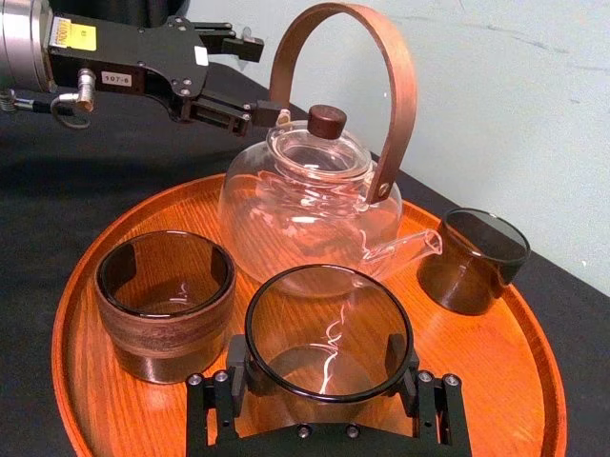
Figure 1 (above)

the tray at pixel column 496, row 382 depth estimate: 248mm
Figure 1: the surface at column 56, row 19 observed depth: 241mm
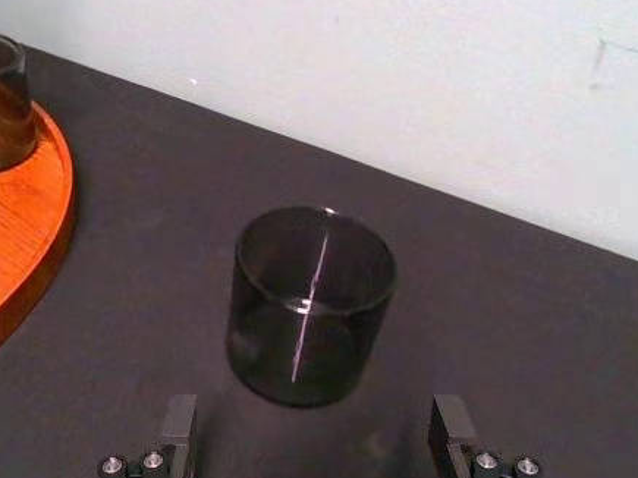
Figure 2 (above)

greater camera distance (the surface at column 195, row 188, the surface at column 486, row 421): The surface at column 195, row 188
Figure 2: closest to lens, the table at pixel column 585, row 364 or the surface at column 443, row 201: The table at pixel column 585, row 364
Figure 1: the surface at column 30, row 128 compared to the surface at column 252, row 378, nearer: The surface at column 252, row 378
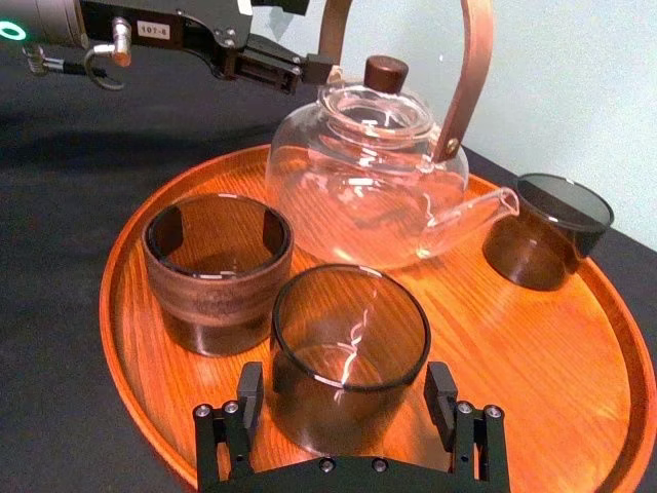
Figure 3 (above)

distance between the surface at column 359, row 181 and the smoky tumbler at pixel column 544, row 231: 128mm
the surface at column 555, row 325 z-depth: 264mm
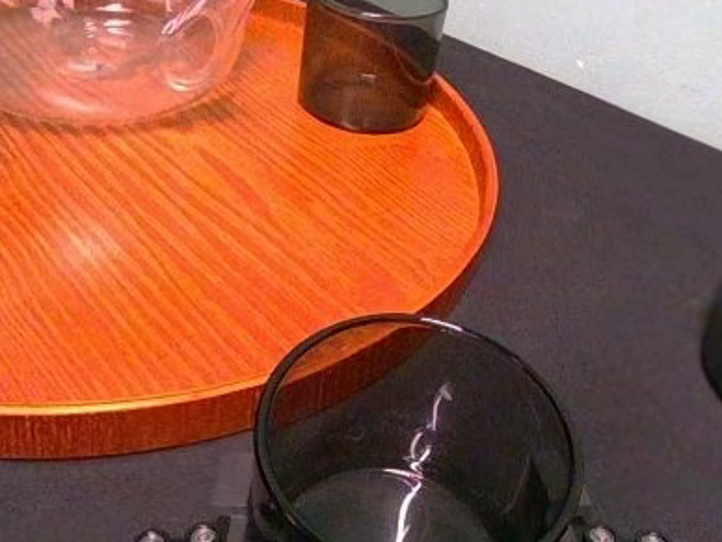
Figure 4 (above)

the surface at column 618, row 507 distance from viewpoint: 211mm
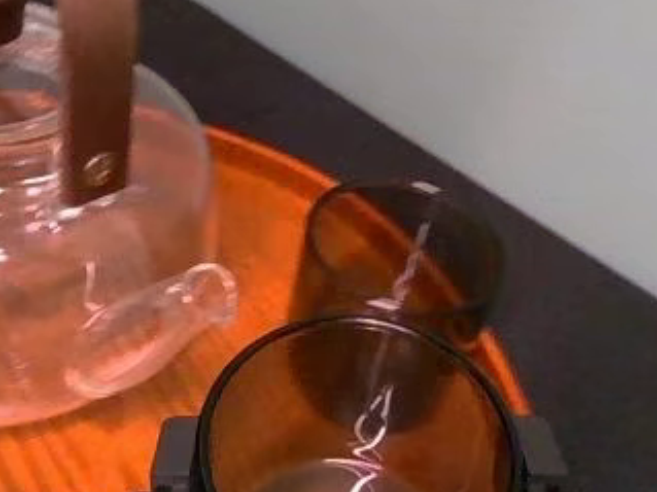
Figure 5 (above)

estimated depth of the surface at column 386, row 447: 202mm
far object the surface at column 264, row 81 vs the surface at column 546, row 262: The surface at column 264, row 81
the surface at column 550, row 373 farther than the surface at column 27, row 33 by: 81mm
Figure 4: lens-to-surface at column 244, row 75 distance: 384mm
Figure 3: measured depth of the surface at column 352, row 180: 240mm
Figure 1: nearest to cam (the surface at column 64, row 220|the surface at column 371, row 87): The surface at column 64, row 220
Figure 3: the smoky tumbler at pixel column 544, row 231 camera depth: 263mm
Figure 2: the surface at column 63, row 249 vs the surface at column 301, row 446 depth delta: 55mm
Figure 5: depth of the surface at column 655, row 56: 339mm
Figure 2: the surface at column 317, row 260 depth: 272mm
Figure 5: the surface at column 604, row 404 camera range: 314mm
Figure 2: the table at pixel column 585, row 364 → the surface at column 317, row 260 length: 146mm
